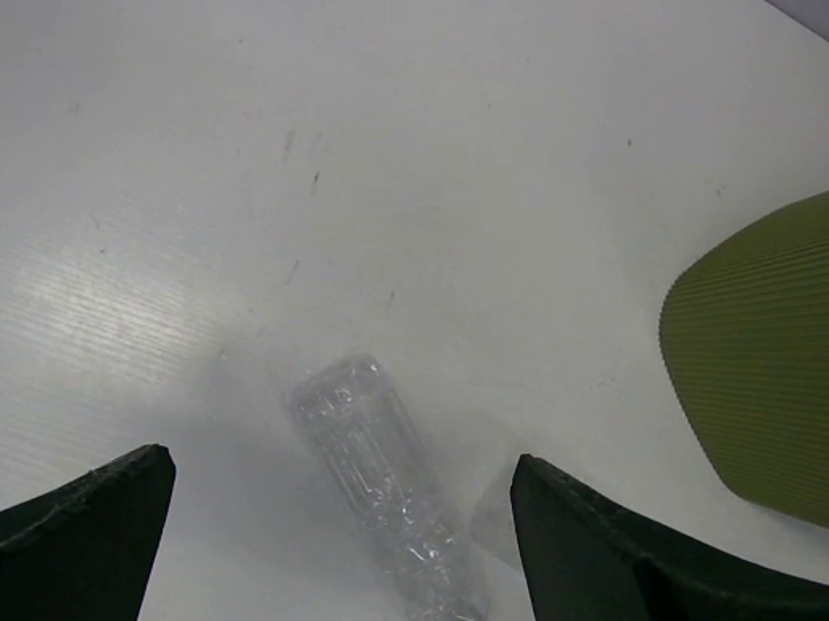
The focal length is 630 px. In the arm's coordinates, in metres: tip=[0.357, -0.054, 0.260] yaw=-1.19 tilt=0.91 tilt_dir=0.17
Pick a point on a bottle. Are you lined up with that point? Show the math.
Bottle: at (350, 414)
Where the gripper would land, going straight down: (249, 418)
Offset right in the image ≈ 0.062 m
Offset up in the image ≈ 0.002 m
Image right, in the arm's axes = (cos(yaw), sin(yaw)) = (cos(-1.19), sin(-1.19)) = (0.372, -0.928)
Image up, in the arm's axes = (-sin(yaw), cos(yaw)) = (0.928, 0.372)
Move = offset right · image right + offset up · image up = 0.062 · (0.372, -0.928) + 0.002 · (0.928, 0.372) = (0.025, -0.057) m
New position = tip + move = (0.357, -0.054) + (0.025, -0.057) = (0.382, -0.111) m
Length of the move = √(0.025² + (-0.057)²) = 0.062 m
Lined up (within 0.02 m)? 0.062 ≥ 0.02, so no
